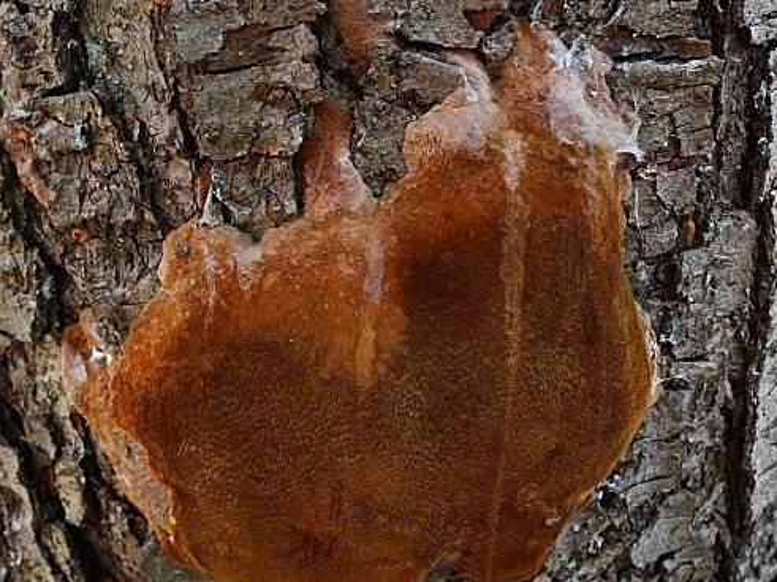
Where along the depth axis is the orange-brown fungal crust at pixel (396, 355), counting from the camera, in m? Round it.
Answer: 0.36 m
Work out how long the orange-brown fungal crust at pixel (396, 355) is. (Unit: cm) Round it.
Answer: 16 cm
